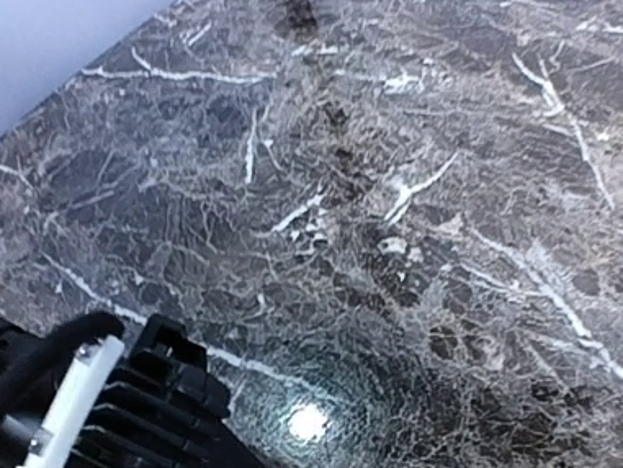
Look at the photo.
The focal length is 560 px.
Query: Please estimate how far the point at 193,254 lies from the point at 597,450. Report lengths in inches.
Result: The point at 193,254 and the point at 597,450 sit about 10.5 inches from each other.
Query: Distance of the point at 64,246 from the lens, in inches?
Result: The point at 64,246 appears at a camera distance of 16.1 inches.
Query: Need depth of the point at 69,229 from the camera. Report lengths in inches.
Result: Looking through the camera, the point at 69,229 is about 16.5 inches away.
Query: Quick check: how far is the point at 414,324 from the point at 167,77, in inches?
Result: The direct distance between the point at 414,324 and the point at 167,77 works out to 14.9 inches.
Query: Work out how far the point at 597,450 is from the camera's viewpoint. Report lengths in inches.
Result: The z-distance from the camera to the point at 597,450 is 8.5 inches.
